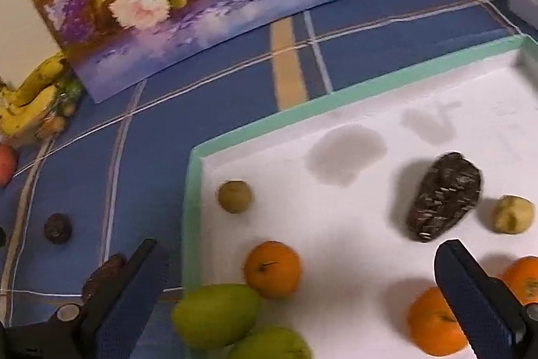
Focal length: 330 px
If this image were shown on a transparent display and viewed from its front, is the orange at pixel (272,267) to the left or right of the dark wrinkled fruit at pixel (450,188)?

Left.

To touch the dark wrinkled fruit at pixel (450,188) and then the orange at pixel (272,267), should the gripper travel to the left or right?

Left.

